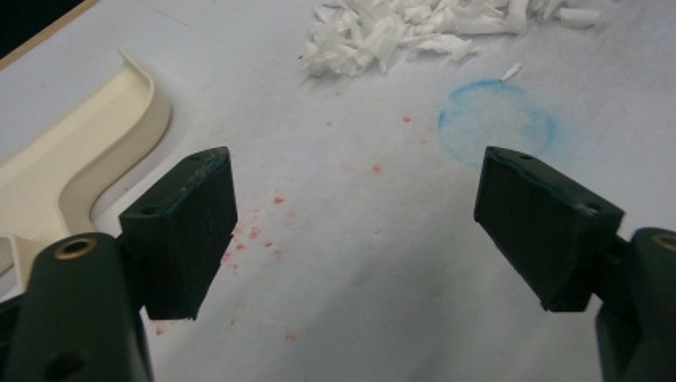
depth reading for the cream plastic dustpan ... 203 millimeters
